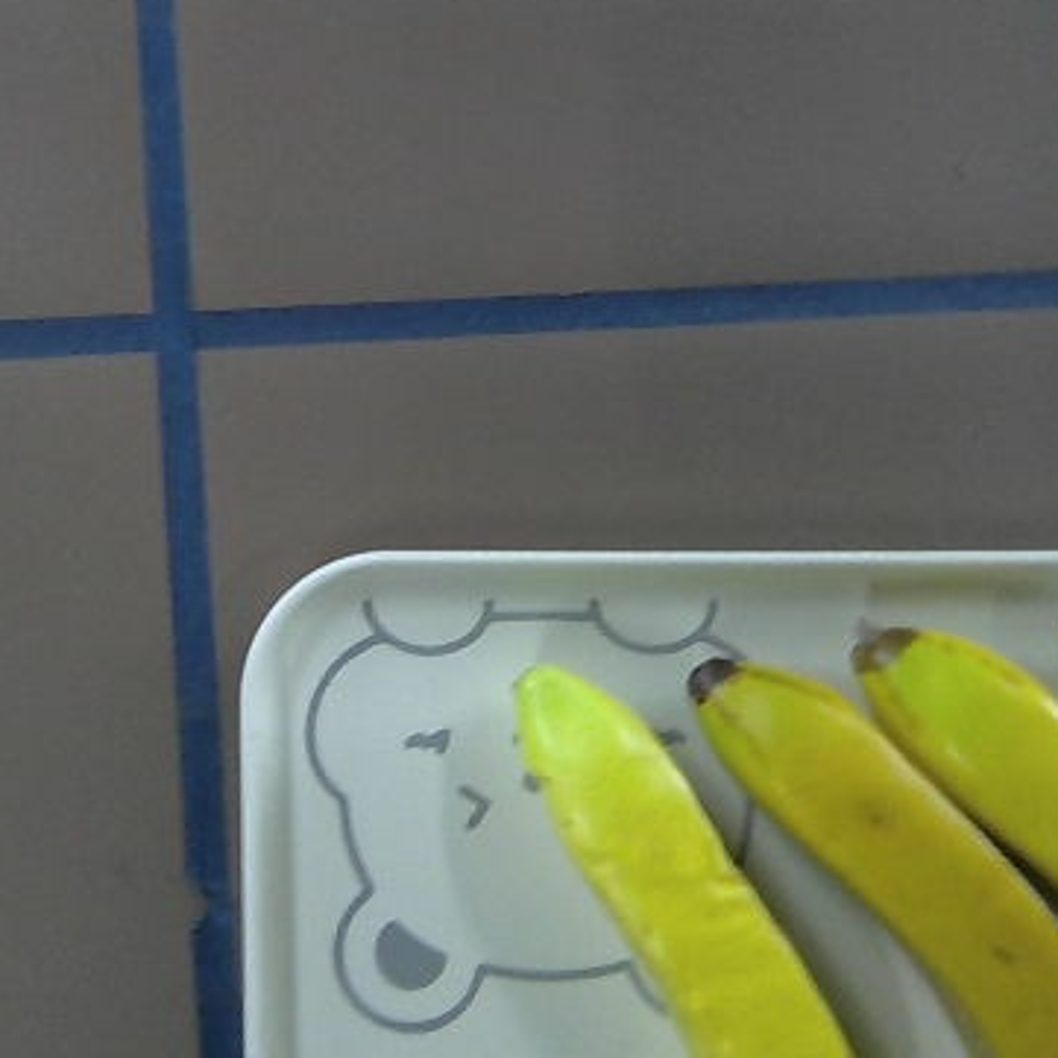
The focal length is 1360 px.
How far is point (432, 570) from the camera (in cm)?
32.8
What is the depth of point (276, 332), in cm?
34.0
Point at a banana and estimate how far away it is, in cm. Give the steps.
Position in the image: (789, 734)
Endpoints: (871, 905), (967, 818)
Size in the image = sqrt((967 - 871)**2 + (905 - 818)**2) = 130 px
Real size ~ 2.8 cm
Depth = focal length * real size / size in the image = 1360 * 2.8 / 130 = 29.3 cm
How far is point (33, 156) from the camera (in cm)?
34.4
